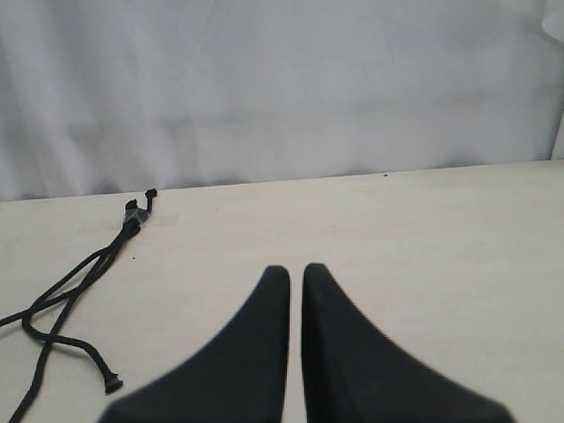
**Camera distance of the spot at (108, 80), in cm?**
I'd say 67.4 cm.

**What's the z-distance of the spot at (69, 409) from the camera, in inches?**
The spot at (69, 409) sits about 14.5 in away.

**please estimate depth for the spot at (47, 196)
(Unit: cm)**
Somewhere near 76.3 cm.

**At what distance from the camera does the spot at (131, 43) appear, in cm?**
About 65.0 cm.

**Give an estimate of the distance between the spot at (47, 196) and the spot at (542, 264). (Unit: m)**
The distance is about 0.738 m.

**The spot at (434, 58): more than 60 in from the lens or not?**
no

